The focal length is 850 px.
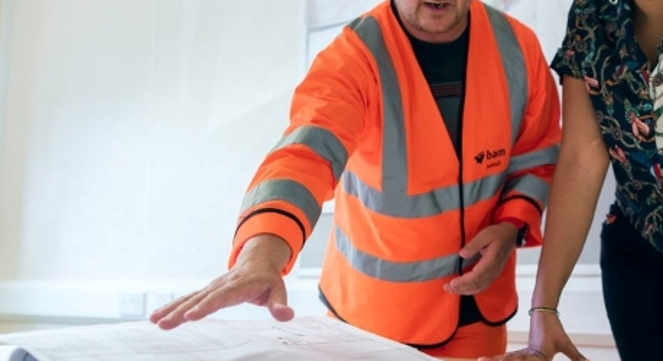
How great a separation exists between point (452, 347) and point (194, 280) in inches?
67.4

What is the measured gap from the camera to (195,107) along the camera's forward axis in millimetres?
3078

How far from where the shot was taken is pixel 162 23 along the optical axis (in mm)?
3260

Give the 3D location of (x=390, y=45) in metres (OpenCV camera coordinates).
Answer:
(0.10, -0.23, 1.42)

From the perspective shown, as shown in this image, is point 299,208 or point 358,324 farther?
point 358,324

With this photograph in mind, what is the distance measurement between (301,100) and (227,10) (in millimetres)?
1782

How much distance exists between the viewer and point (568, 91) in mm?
1353

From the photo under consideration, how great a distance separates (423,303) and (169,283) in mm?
1828

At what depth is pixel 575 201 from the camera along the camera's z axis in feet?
4.30

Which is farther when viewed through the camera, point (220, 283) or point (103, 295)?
point (103, 295)

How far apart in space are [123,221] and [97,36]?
789mm

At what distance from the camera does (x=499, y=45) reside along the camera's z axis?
146cm

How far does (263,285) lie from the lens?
3.02 feet

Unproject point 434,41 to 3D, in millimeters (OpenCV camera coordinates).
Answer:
(179, -243, 1460)

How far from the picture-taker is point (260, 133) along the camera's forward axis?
2850mm

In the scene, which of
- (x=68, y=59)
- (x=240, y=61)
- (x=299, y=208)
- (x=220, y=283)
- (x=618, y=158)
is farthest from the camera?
(x=68, y=59)

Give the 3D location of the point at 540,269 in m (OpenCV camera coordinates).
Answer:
(0.33, 0.14, 1.30)

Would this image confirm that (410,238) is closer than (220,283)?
No

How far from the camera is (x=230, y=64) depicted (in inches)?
118

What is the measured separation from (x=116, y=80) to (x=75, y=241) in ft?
2.18

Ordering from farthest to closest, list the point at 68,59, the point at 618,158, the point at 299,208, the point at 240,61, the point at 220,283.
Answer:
the point at 68,59 → the point at 240,61 → the point at 618,158 → the point at 299,208 → the point at 220,283

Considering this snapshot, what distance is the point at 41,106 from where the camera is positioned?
3.75 metres

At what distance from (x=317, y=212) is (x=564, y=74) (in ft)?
1.67
